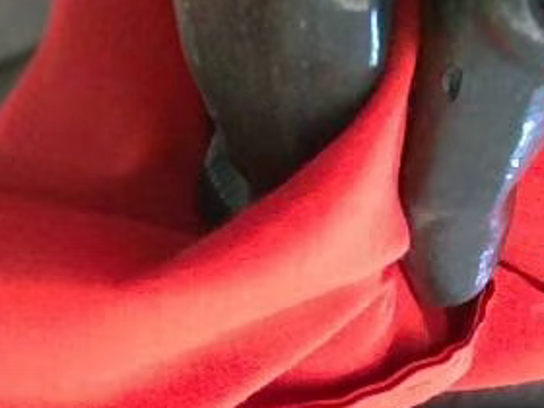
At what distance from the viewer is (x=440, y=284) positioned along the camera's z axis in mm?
81

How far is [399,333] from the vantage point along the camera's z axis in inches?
3.52

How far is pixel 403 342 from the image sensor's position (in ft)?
0.30

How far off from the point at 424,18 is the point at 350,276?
23 millimetres

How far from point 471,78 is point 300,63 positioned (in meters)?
0.01

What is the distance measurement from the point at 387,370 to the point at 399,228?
3.0 cm

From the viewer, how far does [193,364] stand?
0.07 m

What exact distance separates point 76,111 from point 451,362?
5.2 cm

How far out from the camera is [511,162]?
0.196 feet

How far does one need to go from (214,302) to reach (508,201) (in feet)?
0.09

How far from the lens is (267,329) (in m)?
0.07

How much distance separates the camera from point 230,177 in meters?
0.07

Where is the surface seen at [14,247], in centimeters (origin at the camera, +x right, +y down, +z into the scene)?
(-2.1, 0.4, 6.7)

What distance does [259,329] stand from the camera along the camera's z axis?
0.07 m

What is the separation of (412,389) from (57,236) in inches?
1.93

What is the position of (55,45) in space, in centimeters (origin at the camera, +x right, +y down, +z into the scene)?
(-2.1, -1.5, 8.1)

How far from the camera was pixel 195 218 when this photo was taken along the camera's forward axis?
0.07 m

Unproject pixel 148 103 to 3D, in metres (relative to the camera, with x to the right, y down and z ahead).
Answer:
(-0.011, -0.009, 0.075)
